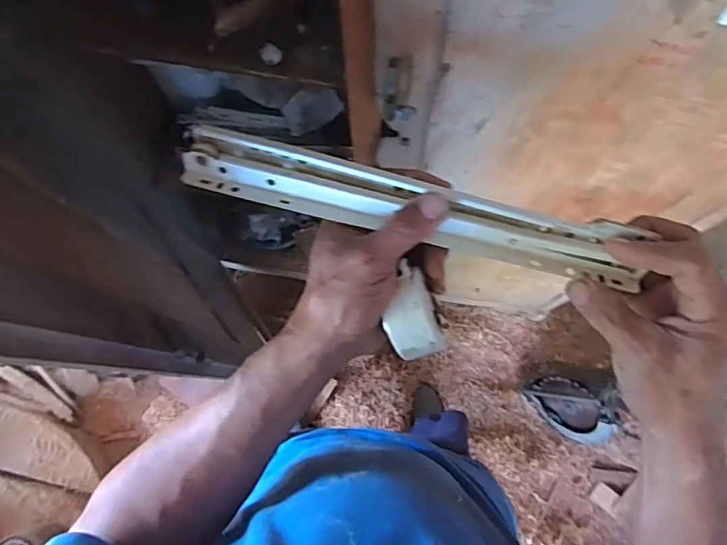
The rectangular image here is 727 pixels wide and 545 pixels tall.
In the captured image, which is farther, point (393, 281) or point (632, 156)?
point (632, 156)

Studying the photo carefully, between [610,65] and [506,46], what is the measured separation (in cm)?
8.7

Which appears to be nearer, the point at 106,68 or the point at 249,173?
the point at 249,173

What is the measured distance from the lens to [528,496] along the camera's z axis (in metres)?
1.419

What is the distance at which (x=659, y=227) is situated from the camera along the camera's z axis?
0.331 meters

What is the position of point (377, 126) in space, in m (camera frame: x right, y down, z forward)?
(0.016, -0.167, 0.608)

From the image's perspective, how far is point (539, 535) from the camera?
55.16 inches

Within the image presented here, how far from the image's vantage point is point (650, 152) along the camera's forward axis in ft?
1.775

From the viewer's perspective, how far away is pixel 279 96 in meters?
0.851

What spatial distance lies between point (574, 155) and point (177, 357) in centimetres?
45.2

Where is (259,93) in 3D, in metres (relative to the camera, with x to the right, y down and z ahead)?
(-0.174, -0.301, 0.895)

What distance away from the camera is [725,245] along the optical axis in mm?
1887

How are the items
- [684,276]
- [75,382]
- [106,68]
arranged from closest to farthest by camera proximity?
[684,276], [106,68], [75,382]

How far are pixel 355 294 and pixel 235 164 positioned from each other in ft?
0.373

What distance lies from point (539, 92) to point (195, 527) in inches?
17.68

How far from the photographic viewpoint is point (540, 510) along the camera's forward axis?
1430mm

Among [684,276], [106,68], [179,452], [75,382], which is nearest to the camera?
[684,276]

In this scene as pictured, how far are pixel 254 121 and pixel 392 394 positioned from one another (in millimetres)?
769

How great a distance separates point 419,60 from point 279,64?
0.206 meters

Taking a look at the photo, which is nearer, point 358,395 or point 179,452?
point 179,452

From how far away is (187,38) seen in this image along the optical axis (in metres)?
0.595

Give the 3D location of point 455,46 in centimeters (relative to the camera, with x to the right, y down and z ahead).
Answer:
(7.3, -17.8, 41.9)

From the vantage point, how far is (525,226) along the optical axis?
33.9 cm
